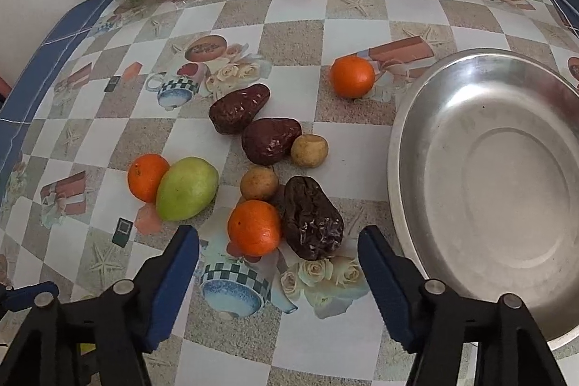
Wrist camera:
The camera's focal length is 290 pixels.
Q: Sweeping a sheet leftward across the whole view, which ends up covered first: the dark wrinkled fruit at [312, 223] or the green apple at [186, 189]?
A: the dark wrinkled fruit
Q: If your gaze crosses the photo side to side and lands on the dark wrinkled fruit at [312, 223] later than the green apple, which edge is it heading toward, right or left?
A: right
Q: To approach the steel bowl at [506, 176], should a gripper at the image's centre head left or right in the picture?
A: right
